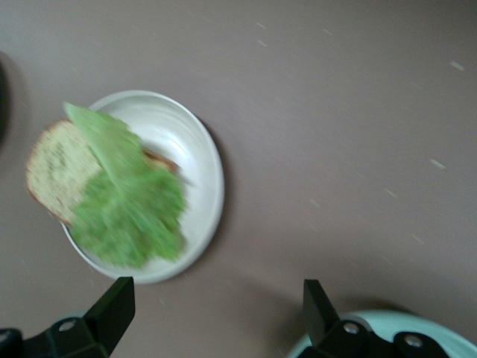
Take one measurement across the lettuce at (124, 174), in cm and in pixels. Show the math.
Actual span: about 15.6 cm
Opposite edges: (122, 121), (130, 266)
Span in the image = sqrt((130 - 122)^2 + (266 - 121)^2) = 145 px
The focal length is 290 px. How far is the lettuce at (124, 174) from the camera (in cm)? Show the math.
Depth = focal length * actual span / span in the image = 290 * 15.6 / 145 = 31.2 cm
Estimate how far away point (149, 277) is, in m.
0.296
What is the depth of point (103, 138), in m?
0.285
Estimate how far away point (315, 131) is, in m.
0.282
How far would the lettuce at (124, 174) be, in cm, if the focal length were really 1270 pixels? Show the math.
Depth = focal length * actual span / span in the image = 1270 * 15.6 / 145 = 136.6 cm
